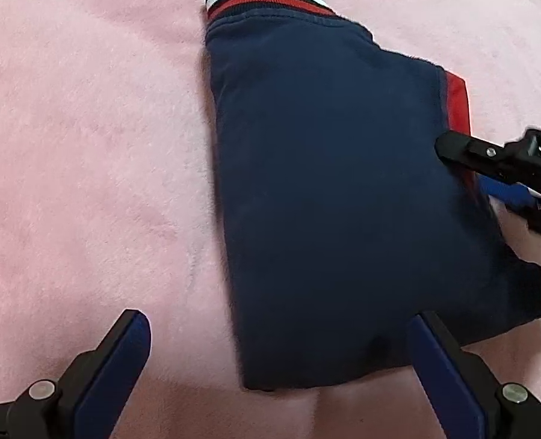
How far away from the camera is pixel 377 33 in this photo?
25.7 centimetres

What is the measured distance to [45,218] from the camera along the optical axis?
0.513ft

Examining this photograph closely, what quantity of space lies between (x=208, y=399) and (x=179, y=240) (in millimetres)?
78

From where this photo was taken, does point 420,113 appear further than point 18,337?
Yes

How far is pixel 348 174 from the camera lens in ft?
0.575

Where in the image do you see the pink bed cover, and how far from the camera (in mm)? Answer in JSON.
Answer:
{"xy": [6, 141], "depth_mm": 157}

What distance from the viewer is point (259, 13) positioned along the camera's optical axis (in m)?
0.185

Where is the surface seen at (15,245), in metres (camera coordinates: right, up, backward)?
(-0.123, -0.013, -0.148)

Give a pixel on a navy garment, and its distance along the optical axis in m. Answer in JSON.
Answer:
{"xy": [337, 195], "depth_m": 0.172}

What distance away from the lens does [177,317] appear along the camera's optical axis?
0.543ft

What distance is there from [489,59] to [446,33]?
0.186 ft

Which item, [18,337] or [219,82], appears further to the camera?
[219,82]

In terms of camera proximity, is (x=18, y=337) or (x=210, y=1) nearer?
(x=18, y=337)

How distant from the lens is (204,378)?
6.34 inches

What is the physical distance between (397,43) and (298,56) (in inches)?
5.05

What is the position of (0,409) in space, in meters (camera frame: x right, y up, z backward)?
(-0.069, -0.049, -0.067)

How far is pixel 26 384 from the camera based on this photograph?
13.4 centimetres

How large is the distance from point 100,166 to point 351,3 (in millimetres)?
228

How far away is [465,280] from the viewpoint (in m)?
0.183
